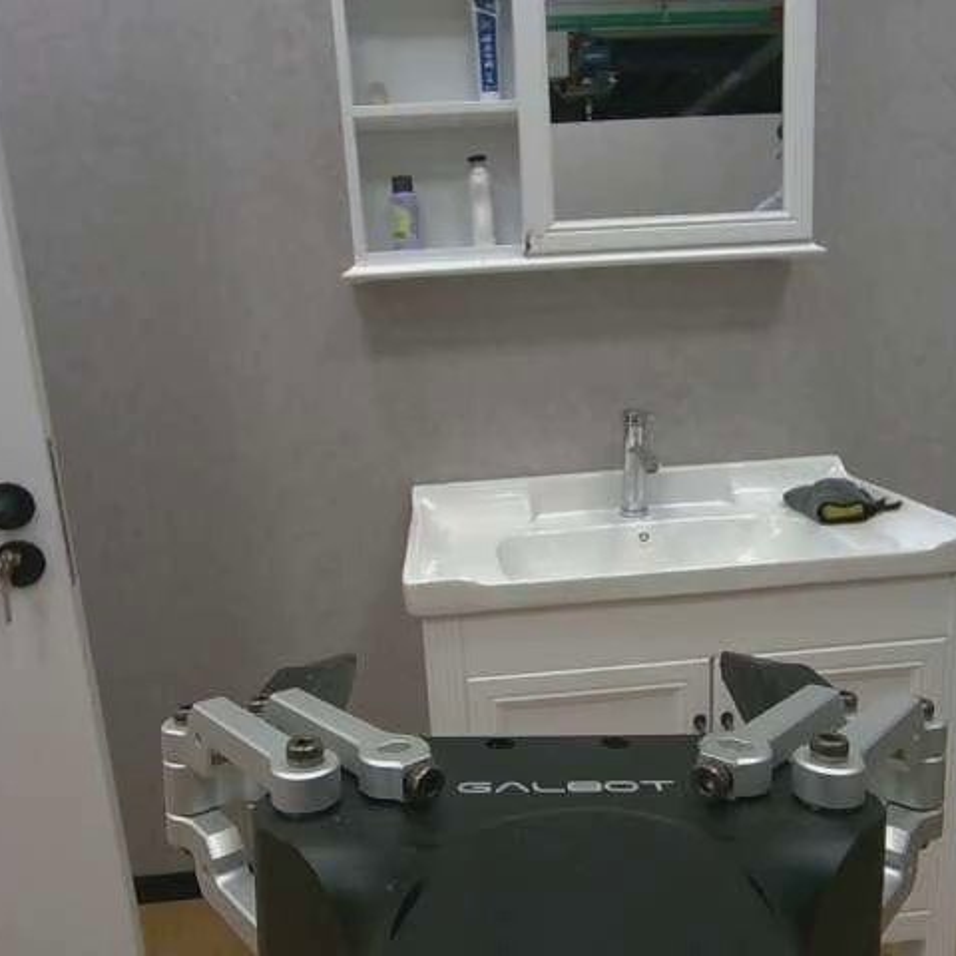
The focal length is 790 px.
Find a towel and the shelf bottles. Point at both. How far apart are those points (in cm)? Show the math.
Towel: at (833, 496), depth ≈ 129.0 cm
Shelf bottles: at (401, 212), depth ≈ 127.6 cm
Difference across the image ≈ 85.0 cm
Depth difference = 129.0 − 127.6 = 1.4 cm
Distance = √(difference across the image² + depth difference²) = √(85.0² + 1.4²) = 85.0 cm
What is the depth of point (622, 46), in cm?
123.6
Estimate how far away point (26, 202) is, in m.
1.216
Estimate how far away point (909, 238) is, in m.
1.417
